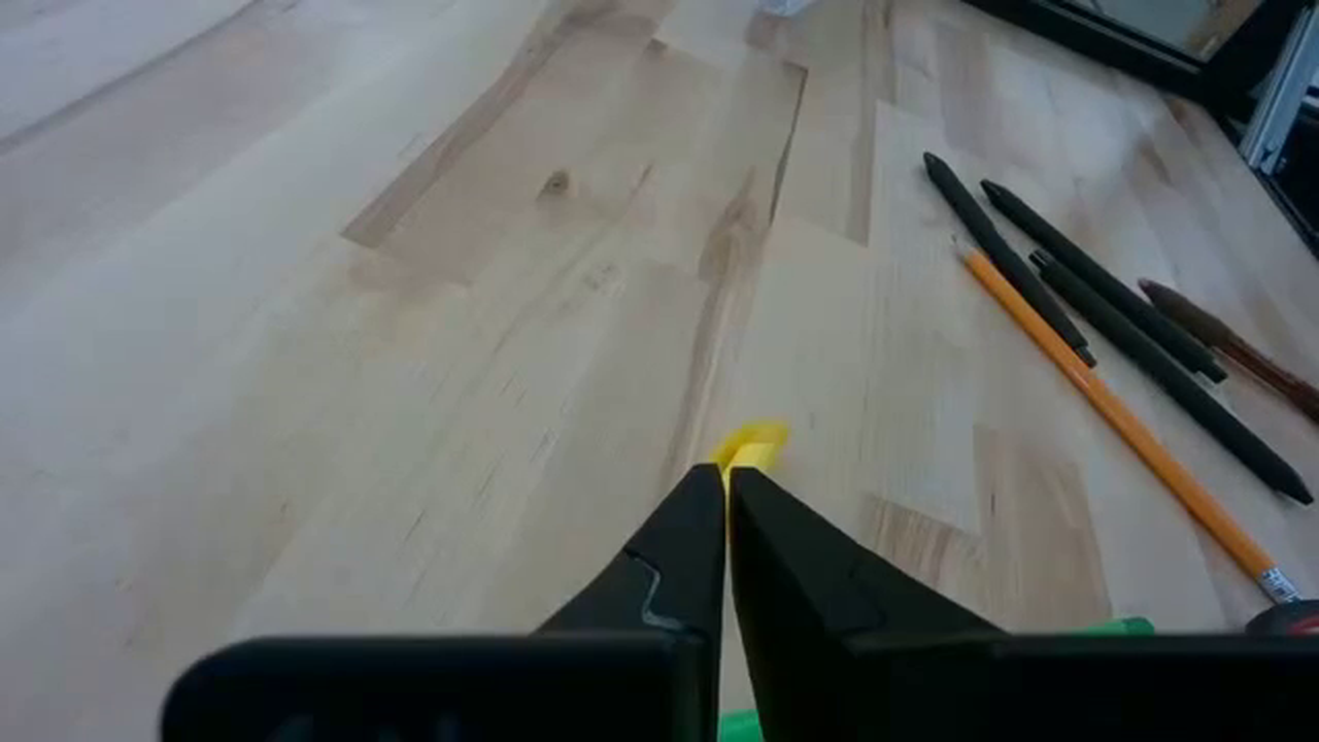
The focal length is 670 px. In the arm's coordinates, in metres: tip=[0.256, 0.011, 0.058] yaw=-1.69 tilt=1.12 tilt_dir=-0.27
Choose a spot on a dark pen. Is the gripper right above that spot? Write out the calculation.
Dark pen: at (1010, 264)
Going straight down, the gripper lands at: (626, 644)
Gap right in the picture ≈ 0.166 m
Gap up in the picture ≈ 0.181 m
Picture right, in the arm's axes = (cos(yaw), sin(yaw)) = (cos(-1.69), sin(-1.69)) = (-0.119, -0.993)
Picture up, in the arm's axes = (-sin(yaw), cos(yaw)) = (0.993, -0.119)
Move = gap right * picture right + gap up * picture up = 0.166 * (-0.119, -0.993) + 0.181 * (0.993, -0.119) = (0.160, -0.186) m
New position = tip + move = (0.256, 0.011) + (0.160, -0.186) = (0.416, -0.175) m
Length of the move = sqrt(0.160^2 + (-0.186)^2) = 0.245 m
Lined up (within 0.02 m)? 0.245 >= 0.02, so no
